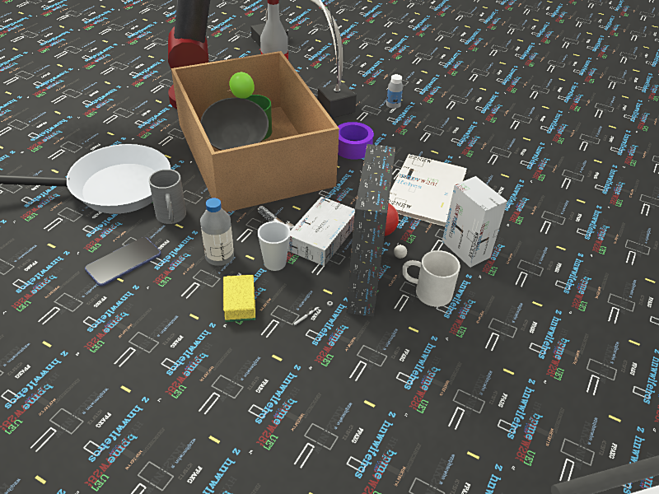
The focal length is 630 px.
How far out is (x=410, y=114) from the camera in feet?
5.962

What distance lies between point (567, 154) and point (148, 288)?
1.147m

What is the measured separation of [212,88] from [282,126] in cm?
21.3

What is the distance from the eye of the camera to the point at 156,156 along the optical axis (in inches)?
61.86

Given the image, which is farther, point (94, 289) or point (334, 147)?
point (334, 147)

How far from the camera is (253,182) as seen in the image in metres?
1.454

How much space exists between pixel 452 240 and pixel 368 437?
0.513 metres

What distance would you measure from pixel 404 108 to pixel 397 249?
62.7cm

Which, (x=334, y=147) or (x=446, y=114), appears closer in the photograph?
(x=334, y=147)

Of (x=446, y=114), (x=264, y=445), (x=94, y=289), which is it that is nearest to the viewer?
(x=264, y=445)

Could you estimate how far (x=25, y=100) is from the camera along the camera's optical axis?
1797 mm

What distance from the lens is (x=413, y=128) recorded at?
1.768 m

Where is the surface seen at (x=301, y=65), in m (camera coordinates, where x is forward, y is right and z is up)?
(2.004, -0.091, 0.579)

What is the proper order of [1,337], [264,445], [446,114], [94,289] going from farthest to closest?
[446,114], [94,289], [1,337], [264,445]

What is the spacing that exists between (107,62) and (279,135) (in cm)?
67.9

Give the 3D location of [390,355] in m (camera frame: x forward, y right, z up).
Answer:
(1.201, 0.117, -0.207)

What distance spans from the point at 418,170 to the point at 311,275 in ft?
1.472

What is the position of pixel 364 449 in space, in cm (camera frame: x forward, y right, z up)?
(106.0, 5.9, -34.1)

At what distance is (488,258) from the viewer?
4.586 feet

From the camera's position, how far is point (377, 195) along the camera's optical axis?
3.635ft

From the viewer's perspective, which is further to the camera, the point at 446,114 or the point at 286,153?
the point at 446,114

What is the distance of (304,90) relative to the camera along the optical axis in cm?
158.7

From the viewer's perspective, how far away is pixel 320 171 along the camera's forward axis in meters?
1.513
